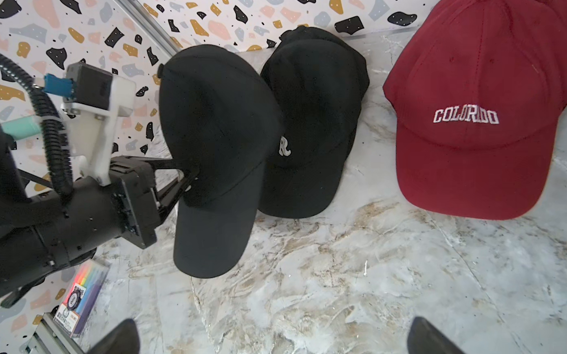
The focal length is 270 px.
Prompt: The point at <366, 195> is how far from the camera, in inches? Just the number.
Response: 16.1

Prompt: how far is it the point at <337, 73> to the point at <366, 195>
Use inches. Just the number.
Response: 6.9

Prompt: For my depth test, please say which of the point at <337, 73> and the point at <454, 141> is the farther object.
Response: point at <337, 73>

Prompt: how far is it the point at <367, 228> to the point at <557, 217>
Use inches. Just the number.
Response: 7.8

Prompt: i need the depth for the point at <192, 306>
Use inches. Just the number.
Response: 18.3

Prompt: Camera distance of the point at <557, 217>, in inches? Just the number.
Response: 11.9

